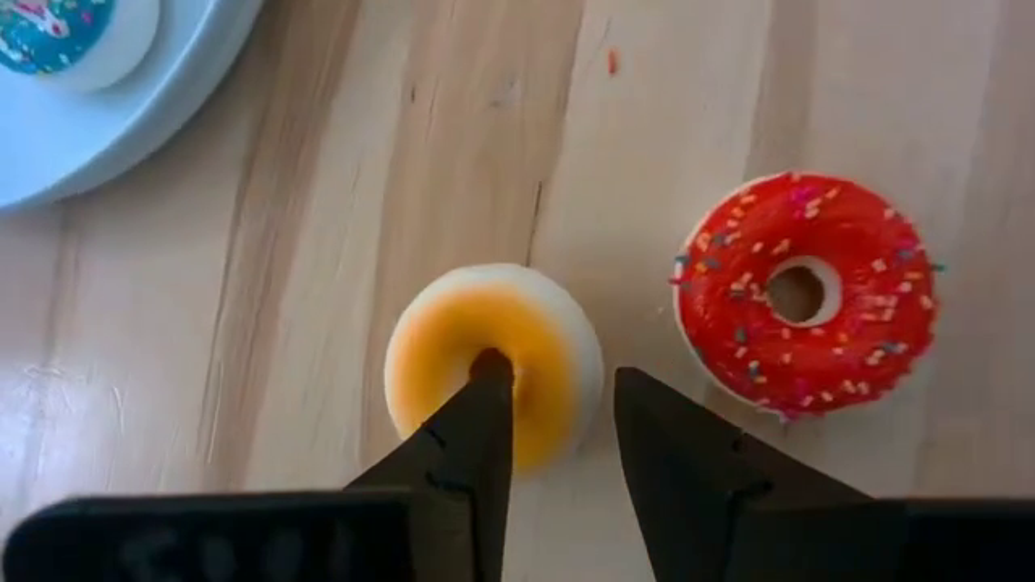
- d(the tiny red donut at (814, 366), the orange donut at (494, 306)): 6.4 cm
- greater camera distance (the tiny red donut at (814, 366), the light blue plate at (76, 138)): The light blue plate
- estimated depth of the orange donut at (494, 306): 11.0 cm
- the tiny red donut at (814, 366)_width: 4.8 cm
